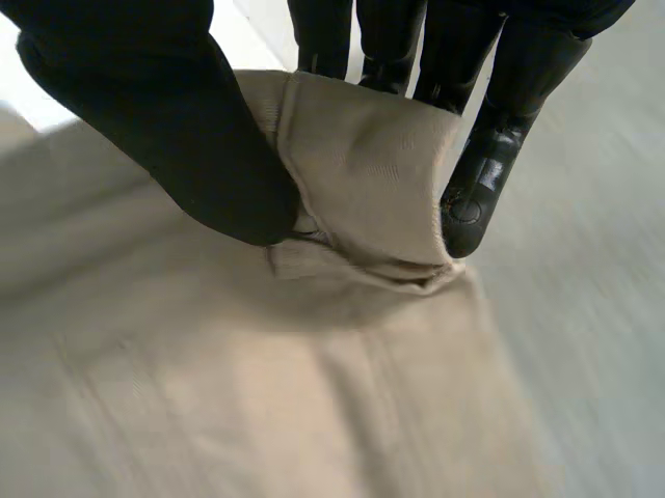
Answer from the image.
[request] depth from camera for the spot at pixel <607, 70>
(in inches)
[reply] 26.4in
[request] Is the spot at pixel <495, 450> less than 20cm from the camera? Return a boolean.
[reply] false
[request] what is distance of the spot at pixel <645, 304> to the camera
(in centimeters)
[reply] 54.3cm
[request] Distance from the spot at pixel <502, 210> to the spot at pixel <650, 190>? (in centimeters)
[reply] 20.1cm
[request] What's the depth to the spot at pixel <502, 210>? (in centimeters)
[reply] 67.3cm
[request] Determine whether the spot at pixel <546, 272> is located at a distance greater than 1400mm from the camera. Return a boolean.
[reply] false
